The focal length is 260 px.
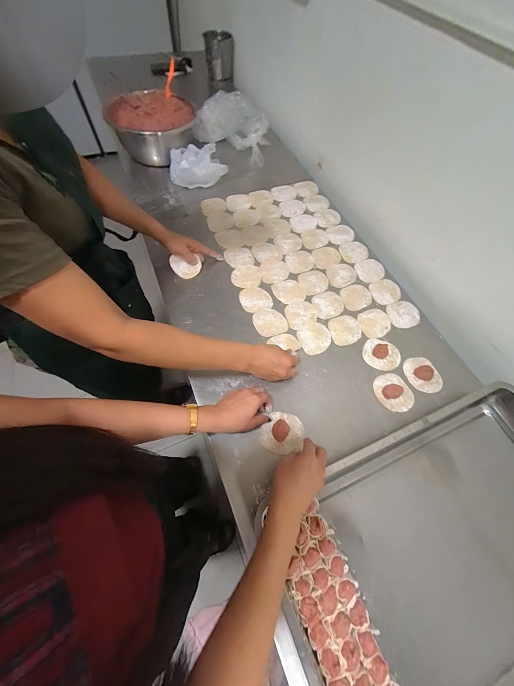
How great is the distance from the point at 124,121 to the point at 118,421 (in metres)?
1.02

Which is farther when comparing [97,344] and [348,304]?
[348,304]

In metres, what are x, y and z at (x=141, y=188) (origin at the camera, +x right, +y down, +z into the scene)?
(-0.363, -0.484, 0.825)

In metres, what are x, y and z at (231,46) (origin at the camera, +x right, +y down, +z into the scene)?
(-0.101, -1.159, 1.028)

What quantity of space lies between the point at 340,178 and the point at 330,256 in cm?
37.5

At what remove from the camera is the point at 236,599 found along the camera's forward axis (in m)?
0.29

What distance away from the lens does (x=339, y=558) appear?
1.320ft

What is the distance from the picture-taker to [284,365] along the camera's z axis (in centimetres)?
50.6

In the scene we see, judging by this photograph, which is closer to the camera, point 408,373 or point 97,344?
point 97,344

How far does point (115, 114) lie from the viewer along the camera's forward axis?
859 mm

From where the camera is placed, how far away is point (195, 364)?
436 mm

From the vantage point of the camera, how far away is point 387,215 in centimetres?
88.7

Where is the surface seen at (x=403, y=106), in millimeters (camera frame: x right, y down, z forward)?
(447, -720, 801)

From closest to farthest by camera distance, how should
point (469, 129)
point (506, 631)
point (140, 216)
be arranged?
point (506, 631) → point (140, 216) → point (469, 129)

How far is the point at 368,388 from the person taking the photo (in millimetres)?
570

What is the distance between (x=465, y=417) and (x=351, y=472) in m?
0.28

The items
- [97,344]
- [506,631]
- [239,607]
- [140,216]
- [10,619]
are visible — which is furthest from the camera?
[140,216]

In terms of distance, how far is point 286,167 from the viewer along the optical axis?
0.89m

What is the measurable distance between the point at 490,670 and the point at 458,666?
0.04 metres

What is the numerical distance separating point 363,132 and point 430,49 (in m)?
0.22

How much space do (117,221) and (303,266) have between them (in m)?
0.47

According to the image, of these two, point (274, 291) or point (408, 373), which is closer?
point (408, 373)

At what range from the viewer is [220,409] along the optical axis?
1.478ft
